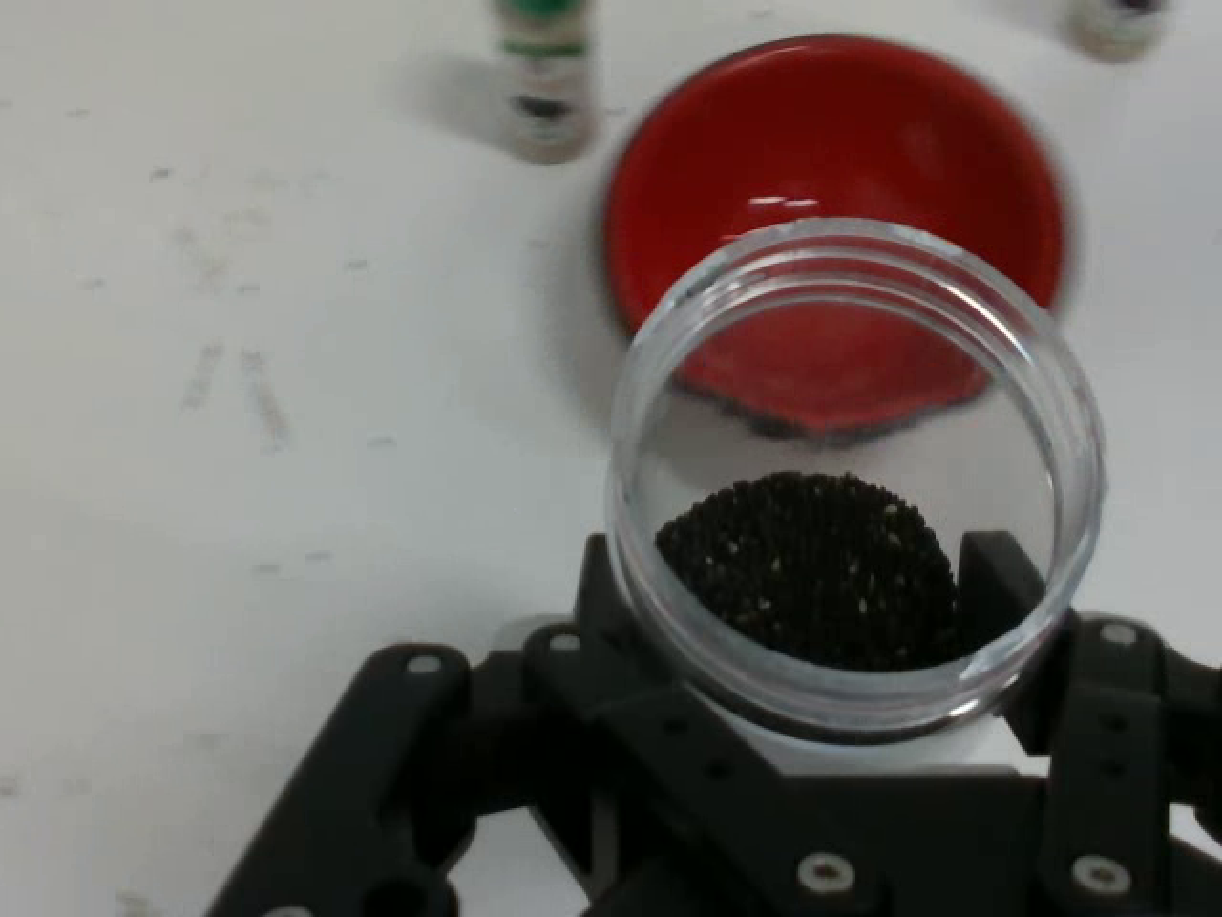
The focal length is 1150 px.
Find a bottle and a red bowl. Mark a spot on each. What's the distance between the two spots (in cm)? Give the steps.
Bottle: at (545, 33), depth ≈ 40.1 cm
Red bowl: at (821, 125), depth ≈ 42.4 cm
Offset across the image ≈ 10.3 cm
Depth offset = 42.4 - 40.1 = 2.3 cm
Total distance = √(offset across the image² + depth offset²) = √(10.3² + 2.3²) = 10.6 cm
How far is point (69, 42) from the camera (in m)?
0.505
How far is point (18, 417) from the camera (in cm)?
43.8
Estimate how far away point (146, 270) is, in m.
0.459
